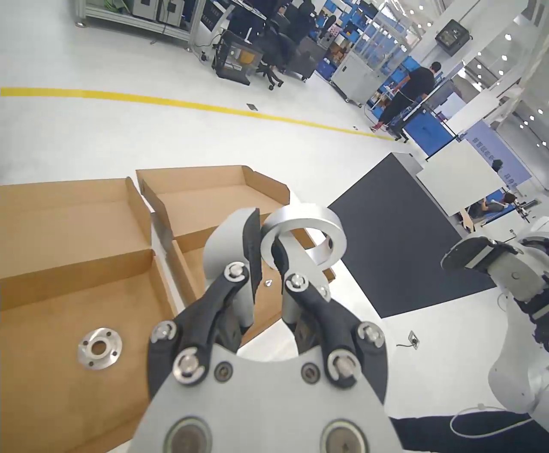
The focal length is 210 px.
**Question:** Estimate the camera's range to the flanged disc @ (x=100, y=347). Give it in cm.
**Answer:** 27.3 cm.

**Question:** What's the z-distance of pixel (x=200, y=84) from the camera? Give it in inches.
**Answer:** 87.0 in.

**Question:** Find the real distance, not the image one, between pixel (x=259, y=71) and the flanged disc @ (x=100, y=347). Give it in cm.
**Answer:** 387.4 cm.

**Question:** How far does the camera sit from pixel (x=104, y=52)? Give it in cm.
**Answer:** 171.3 cm.

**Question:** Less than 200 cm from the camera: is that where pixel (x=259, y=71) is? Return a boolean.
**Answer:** False

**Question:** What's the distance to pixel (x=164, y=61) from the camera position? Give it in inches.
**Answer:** 82.6 in.

